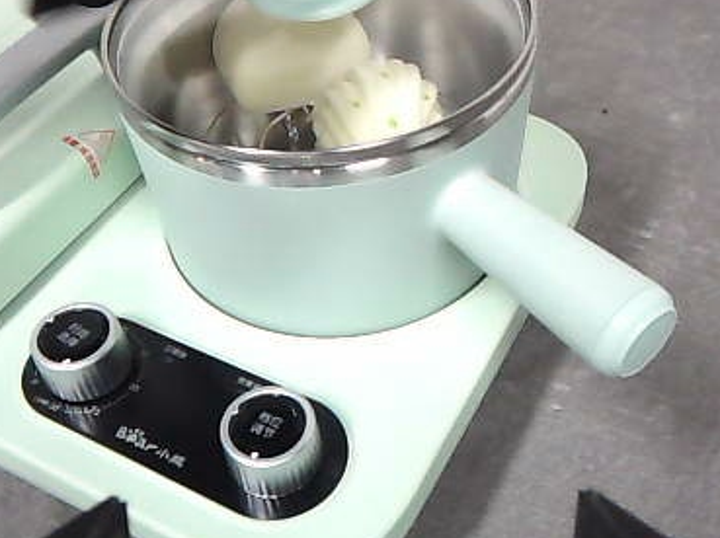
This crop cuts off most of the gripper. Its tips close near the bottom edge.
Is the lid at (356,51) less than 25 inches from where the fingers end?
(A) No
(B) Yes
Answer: (B) Yes
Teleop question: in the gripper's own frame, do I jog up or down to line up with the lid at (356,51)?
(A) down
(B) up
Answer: (B) up
